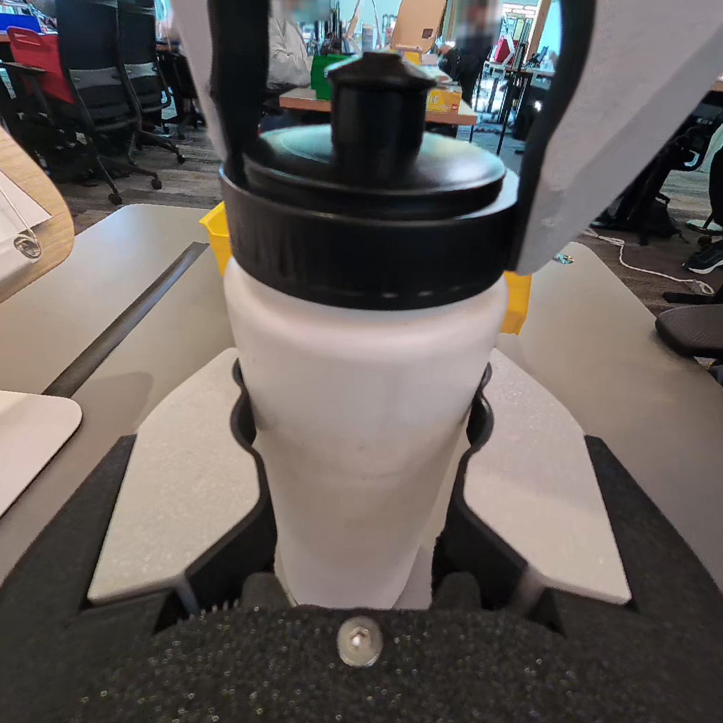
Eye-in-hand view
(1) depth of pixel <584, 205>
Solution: 2.5 inches
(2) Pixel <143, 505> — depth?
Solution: 2.8 inches
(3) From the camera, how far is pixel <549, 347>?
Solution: 15.5 inches
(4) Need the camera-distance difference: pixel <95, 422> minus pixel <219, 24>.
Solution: 8.4 inches
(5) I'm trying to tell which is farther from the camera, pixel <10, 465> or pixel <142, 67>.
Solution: Pixel <142, 67>
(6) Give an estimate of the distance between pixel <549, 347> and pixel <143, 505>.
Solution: 15.9 inches
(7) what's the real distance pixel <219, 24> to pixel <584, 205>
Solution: 2.8 inches
